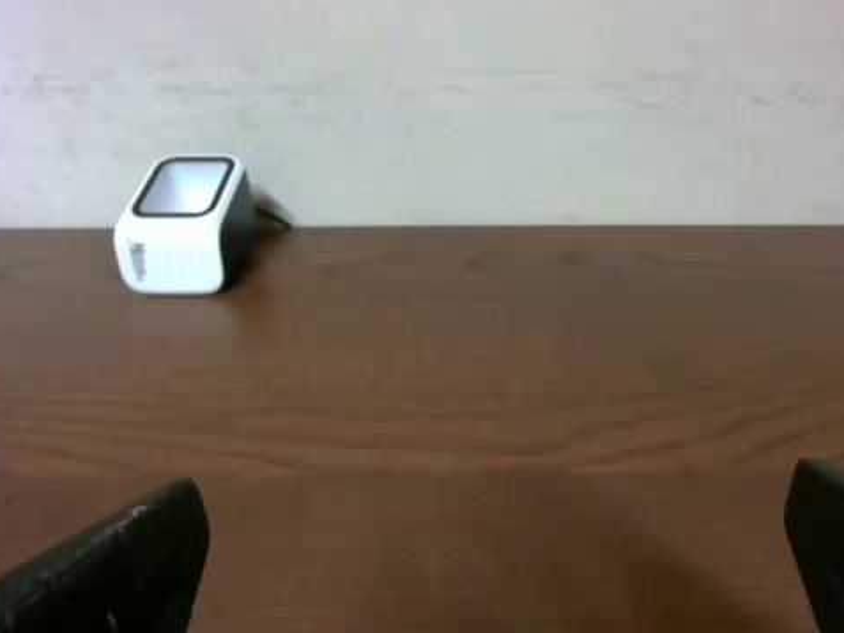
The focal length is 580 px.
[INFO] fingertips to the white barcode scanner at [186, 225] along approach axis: 14.8 inches
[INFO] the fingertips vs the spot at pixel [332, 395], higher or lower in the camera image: Lower
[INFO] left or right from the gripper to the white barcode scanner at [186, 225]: Left
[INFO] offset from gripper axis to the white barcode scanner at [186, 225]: 9.5 inches to the left and 2.2 inches down
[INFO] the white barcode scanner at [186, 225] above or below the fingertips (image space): Above
